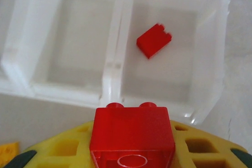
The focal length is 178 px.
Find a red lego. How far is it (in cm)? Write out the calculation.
Location: (132, 136)
Endpoints: (91, 137), (173, 137)
Apparent span = 173 - 91 = 82 px
Real span ≈ 3.0 cm
Distance = focal length × real span / apparent span = 178 × 3.0 / 82 = 6.5 cm
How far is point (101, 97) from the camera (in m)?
0.23
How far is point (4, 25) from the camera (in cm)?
29.3
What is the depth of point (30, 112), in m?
0.27
